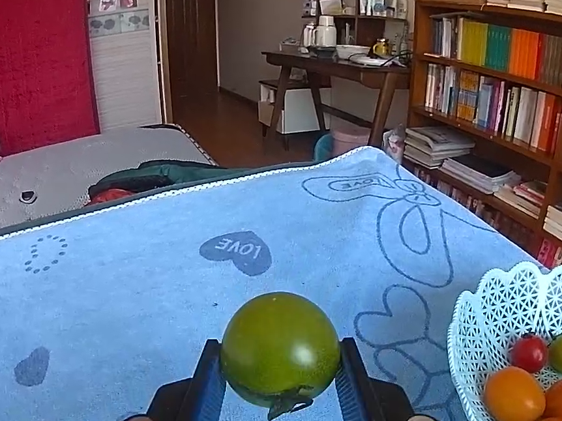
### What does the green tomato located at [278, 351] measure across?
3.3 centimeters

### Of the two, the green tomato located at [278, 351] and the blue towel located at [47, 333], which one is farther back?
the blue towel

